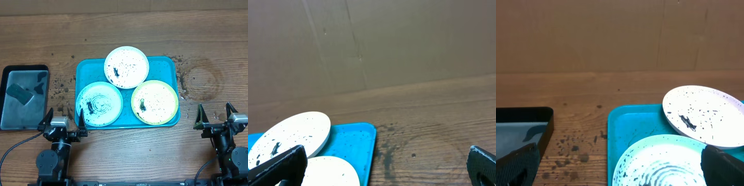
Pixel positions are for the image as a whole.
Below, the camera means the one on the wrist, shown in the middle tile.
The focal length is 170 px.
L/R of the white plate at (x=289, y=134) w.r.t. gripper	left
tool tip to the white plate at (x=289, y=134) along axis	0.274m
